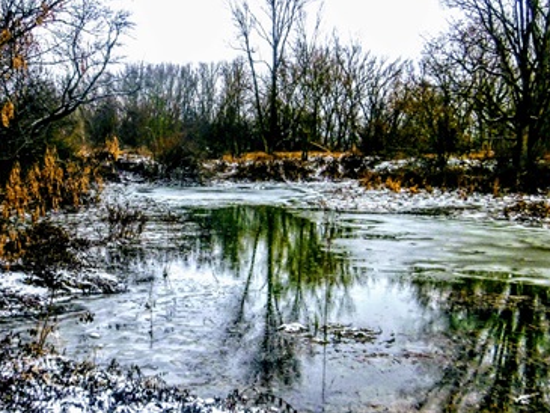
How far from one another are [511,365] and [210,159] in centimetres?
3562

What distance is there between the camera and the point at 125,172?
33377 mm

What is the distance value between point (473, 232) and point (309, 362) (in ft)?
38.5

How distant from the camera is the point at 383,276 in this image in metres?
10.6

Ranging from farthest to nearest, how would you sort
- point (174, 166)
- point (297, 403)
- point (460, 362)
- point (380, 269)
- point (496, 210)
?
point (174, 166), point (496, 210), point (380, 269), point (460, 362), point (297, 403)

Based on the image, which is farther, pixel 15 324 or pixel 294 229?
pixel 294 229

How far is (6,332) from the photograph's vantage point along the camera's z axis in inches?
254

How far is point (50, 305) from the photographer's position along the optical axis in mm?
7687

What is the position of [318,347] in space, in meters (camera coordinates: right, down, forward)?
(0.53, 1.75, 6.66)

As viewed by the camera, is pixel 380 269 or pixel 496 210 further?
pixel 496 210

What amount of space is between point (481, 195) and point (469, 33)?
731 centimetres

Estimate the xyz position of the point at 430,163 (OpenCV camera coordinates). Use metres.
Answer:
(7.69, -2.12, 27.99)

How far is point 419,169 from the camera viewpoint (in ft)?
92.7

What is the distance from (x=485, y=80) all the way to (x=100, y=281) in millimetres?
22748

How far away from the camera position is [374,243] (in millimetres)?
14372

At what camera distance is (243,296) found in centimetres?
896

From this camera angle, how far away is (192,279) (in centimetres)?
984

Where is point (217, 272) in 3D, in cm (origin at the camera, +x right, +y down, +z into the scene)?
(-116, 132, 1063)

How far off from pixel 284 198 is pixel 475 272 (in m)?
15.4

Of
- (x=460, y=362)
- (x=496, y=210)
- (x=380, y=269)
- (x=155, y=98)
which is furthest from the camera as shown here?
(x=155, y=98)

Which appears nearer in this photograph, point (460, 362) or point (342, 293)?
point (460, 362)

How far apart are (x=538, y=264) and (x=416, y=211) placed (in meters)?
9.52

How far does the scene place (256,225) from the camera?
17452 millimetres
